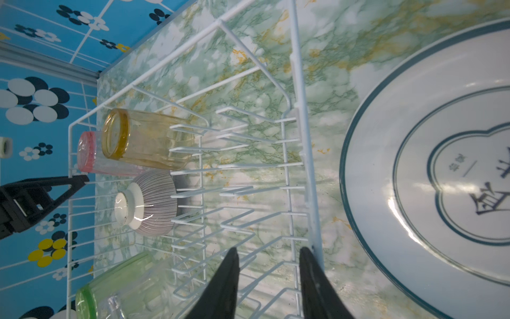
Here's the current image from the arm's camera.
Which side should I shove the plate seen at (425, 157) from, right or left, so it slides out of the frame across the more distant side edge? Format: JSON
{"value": "right"}
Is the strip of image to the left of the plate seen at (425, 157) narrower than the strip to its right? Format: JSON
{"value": "no"}
